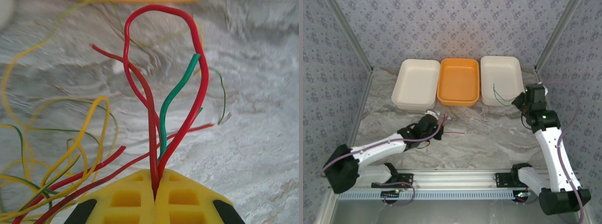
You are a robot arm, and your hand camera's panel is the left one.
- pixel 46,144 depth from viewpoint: 16.7 centimeters
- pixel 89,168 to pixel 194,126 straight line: 12.5 centimeters
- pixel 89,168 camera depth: 17.3 centimeters
